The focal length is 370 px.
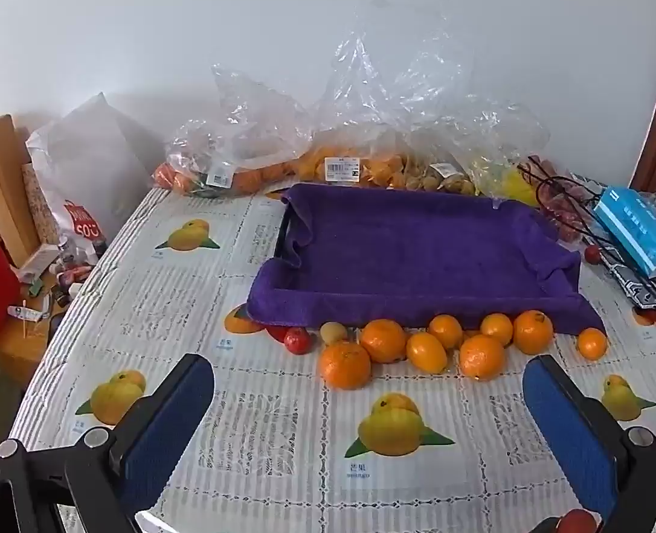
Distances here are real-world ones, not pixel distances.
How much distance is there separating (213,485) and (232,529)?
38mm

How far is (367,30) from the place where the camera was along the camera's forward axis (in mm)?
376

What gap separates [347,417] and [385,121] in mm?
292

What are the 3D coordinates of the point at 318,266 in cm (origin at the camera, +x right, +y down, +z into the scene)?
(-1.1, 0.0, 41.9)

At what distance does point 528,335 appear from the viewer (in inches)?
12.42

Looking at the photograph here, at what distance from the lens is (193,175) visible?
0.496 meters

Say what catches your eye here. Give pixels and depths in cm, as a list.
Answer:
- blue tissue box (638, 231): 40.0 cm
- purple towel (411, 248): 44.6 cm
- small red fruit (297, 340): 33.0 cm
- small yellowish fruit (333, 332): 33.4 cm

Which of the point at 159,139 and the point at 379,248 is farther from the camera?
the point at 159,139

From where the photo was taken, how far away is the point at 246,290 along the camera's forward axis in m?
0.393

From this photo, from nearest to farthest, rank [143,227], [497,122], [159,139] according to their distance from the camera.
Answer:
[497,122]
[143,227]
[159,139]

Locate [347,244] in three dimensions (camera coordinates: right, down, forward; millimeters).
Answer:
(23, -27, 450)

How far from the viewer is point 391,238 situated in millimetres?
462

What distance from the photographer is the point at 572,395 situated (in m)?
0.077

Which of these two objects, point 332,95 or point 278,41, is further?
point 278,41

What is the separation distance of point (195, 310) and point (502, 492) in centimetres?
33.1

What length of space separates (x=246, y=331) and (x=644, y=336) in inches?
18.35

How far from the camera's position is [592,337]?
311 millimetres

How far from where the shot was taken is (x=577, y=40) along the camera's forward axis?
45.6 centimetres
